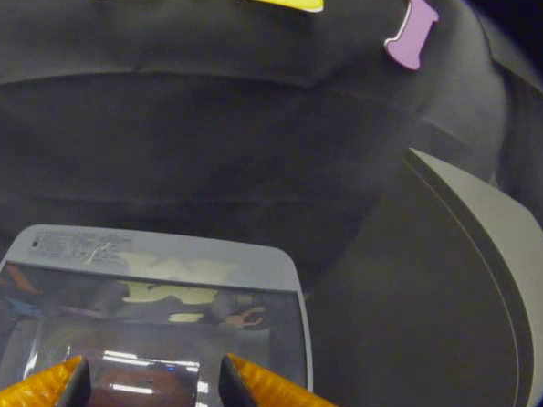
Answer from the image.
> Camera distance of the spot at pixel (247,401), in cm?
9.5 centimetres.
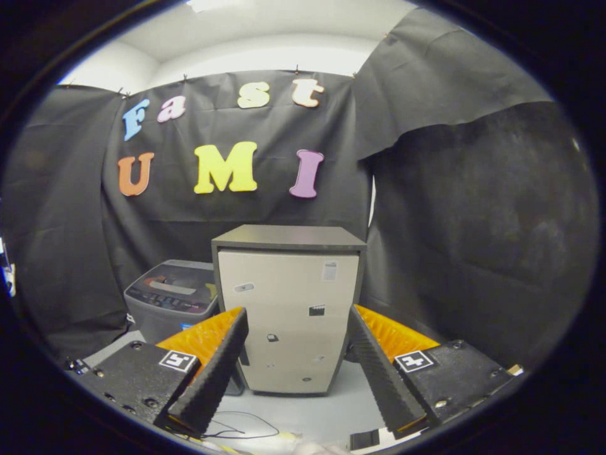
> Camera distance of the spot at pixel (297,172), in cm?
106.7 centimetres.
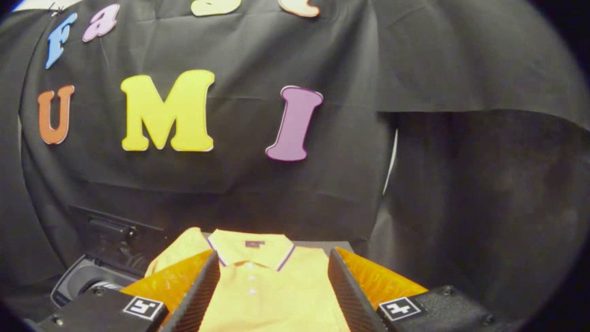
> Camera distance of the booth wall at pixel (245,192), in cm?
78.3 centimetres.
